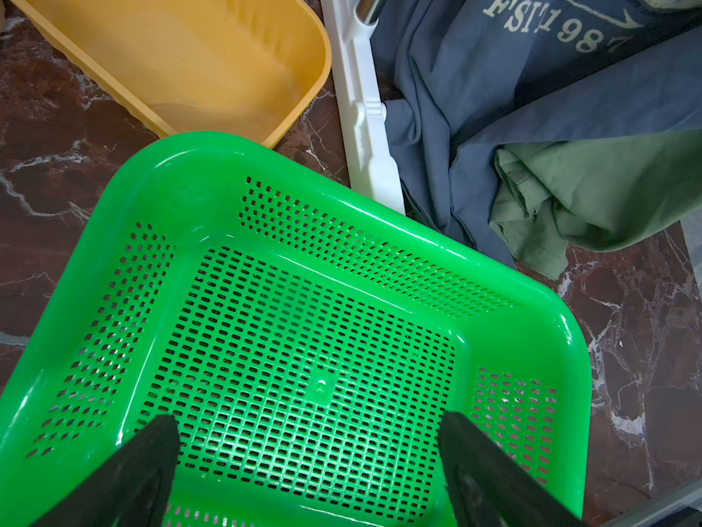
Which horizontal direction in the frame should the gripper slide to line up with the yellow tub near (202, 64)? left
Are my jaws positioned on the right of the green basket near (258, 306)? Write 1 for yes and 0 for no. 1
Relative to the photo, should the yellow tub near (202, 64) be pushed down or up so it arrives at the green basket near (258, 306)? down
